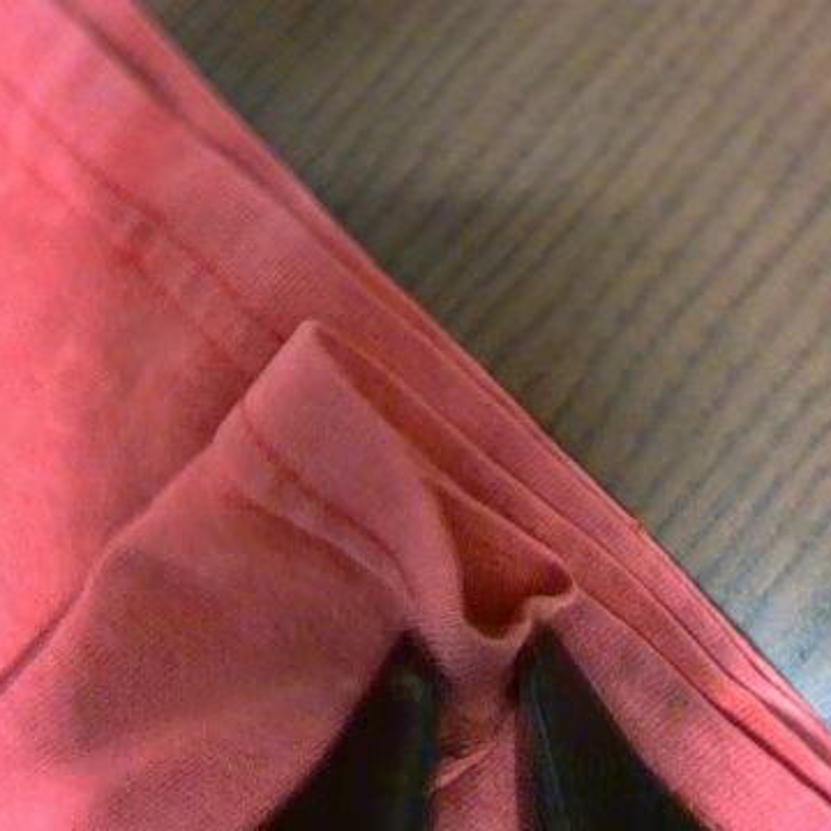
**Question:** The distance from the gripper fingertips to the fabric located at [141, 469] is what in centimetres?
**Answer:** ~5.3 cm

